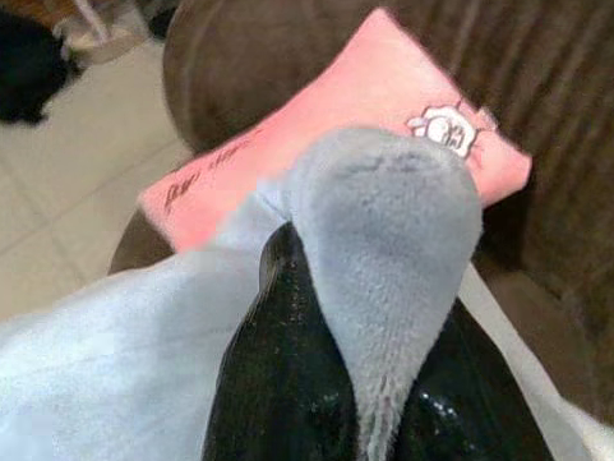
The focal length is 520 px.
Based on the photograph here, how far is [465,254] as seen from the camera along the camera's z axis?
0.065m

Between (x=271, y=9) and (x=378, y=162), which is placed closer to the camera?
(x=378, y=162)

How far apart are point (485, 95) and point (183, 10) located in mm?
403

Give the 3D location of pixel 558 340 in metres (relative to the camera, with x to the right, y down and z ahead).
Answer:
(0.286, 0.125, 0.599)

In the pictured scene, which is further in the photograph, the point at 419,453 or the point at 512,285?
the point at 512,285

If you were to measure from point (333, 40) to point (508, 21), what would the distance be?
20.9cm

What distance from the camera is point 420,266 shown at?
62 millimetres

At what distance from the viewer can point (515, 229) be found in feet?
2.068

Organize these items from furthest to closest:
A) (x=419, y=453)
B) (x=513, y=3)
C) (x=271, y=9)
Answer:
(x=271, y=9)
(x=513, y=3)
(x=419, y=453)

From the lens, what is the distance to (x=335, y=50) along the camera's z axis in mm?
654

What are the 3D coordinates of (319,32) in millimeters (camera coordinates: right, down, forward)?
(16, -251, 645)

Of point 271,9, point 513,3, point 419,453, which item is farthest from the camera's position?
point 271,9

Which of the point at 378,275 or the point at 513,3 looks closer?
the point at 378,275

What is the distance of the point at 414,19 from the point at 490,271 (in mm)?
321

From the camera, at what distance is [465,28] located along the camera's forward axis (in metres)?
0.581

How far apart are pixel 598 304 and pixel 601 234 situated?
79mm

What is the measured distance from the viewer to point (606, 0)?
1.595 ft

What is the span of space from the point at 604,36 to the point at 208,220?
43.3 cm

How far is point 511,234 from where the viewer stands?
64.2cm

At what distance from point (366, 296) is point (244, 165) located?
515 mm

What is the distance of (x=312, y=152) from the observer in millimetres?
71

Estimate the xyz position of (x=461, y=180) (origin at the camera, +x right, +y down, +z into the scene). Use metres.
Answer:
(0.019, -0.006, 0.063)

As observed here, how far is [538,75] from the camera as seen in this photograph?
21.43 inches
